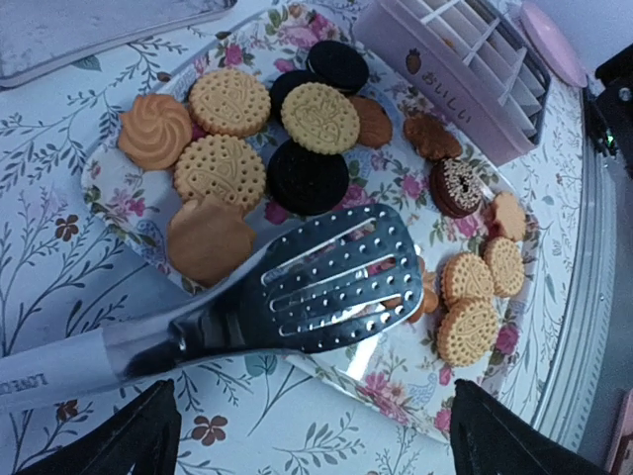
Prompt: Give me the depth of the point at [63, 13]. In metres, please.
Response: 0.159

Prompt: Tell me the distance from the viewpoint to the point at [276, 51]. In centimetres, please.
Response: 21.4

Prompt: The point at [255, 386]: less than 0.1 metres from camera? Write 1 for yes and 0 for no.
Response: 0

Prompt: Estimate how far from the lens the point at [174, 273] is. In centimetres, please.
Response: 14.4

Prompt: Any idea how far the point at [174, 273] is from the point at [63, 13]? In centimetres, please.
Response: 21.0

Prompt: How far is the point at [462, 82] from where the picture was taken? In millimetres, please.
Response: 220

